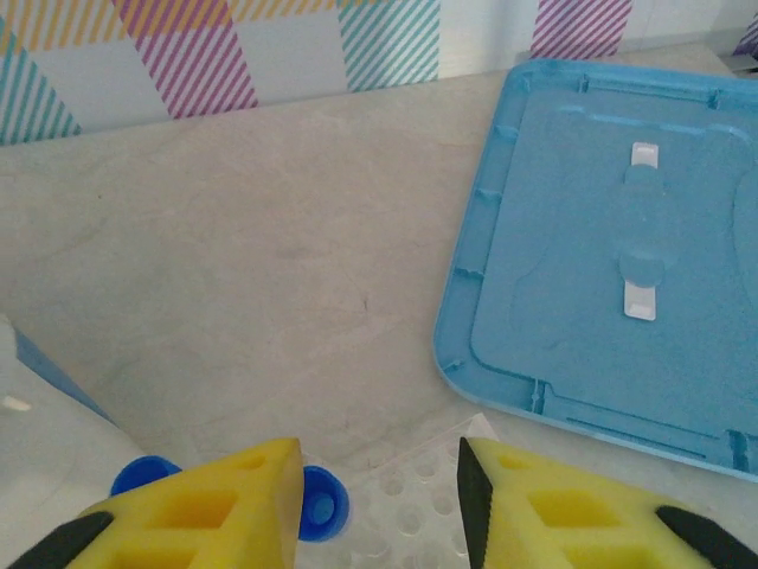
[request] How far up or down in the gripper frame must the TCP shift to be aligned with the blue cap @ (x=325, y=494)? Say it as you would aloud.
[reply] down by seventeen millimetres
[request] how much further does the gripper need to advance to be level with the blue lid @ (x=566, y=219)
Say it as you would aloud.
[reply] two hundred fifty-eight millimetres
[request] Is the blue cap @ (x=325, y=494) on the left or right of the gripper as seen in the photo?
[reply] left
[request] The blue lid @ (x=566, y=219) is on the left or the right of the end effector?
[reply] right
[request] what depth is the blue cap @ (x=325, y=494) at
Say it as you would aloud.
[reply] one hundred five millimetres
